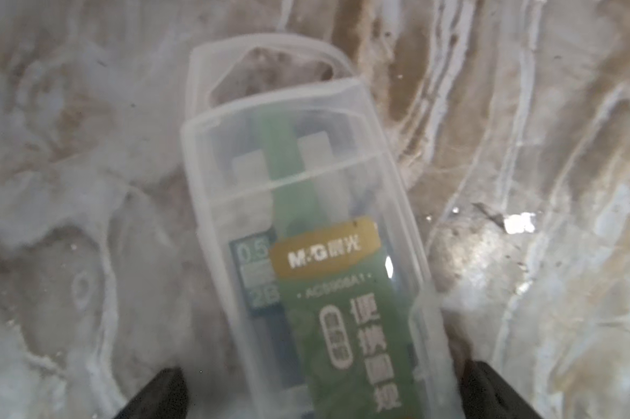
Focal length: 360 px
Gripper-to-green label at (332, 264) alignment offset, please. Move the gripper 0.1 inches to the right and 1.6 inches up.
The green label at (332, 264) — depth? About 2.9 inches from the camera.
